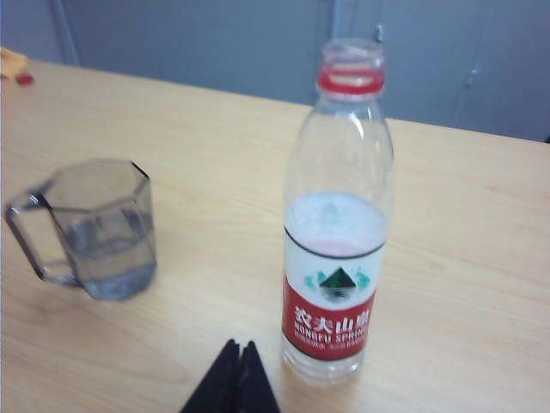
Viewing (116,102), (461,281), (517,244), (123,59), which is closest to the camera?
(461,281)

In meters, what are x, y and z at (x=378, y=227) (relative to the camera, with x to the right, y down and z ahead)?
(0.052, 0.012, 0.207)

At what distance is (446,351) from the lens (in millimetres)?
312

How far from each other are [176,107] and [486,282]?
23.12 inches

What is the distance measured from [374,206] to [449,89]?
1.705 m

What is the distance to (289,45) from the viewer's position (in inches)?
72.34

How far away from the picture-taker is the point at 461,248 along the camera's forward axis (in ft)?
1.369

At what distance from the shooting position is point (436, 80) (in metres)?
1.686

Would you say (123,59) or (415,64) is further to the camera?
(123,59)

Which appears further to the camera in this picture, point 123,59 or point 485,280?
point 123,59

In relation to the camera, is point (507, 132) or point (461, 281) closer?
point (461, 281)

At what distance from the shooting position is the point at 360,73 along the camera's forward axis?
182 mm

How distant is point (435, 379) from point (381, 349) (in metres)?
0.043

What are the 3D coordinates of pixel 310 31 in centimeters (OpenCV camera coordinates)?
(13.9, -78.5, 177.4)

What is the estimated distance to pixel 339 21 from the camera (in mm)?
1710

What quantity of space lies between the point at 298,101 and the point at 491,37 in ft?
2.833

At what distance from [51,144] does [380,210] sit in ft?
1.850

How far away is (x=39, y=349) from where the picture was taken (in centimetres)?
30.5

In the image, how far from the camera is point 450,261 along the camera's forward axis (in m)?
0.399

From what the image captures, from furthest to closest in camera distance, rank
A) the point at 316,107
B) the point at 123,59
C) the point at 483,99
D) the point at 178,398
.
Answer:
the point at 123,59
the point at 483,99
the point at 178,398
the point at 316,107

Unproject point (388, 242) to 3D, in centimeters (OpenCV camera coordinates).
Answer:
(11.7, 4.0, 42.1)

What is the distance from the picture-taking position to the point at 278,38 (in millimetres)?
1840

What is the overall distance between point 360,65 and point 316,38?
174.6 centimetres
